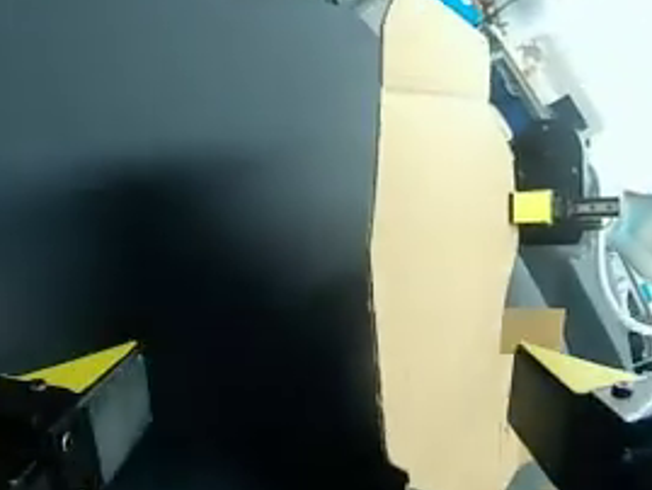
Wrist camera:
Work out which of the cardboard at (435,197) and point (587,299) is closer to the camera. cardboard at (435,197)
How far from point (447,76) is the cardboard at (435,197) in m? 0.065
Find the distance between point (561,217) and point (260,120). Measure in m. 0.258
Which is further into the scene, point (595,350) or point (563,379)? point (595,350)
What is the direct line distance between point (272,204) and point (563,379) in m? 0.288
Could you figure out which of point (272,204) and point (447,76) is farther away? point (272,204)
